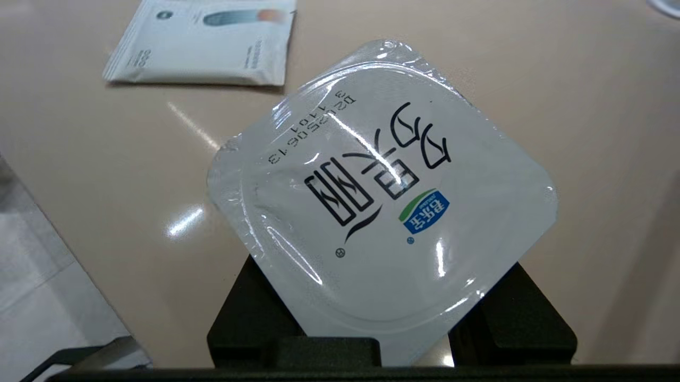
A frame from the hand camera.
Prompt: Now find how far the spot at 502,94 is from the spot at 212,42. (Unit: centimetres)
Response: Around 21.8 centimeters.

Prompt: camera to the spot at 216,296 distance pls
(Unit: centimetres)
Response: Around 16.9 centimeters.

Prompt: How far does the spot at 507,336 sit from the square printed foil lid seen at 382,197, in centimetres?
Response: Around 4.0 centimeters.

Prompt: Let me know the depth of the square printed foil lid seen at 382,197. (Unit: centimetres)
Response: Around 8.3 centimeters.

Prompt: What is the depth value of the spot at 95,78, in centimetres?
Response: Around 24.6 centimeters.

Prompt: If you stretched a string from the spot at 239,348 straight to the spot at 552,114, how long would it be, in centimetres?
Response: Around 25.2 centimeters.

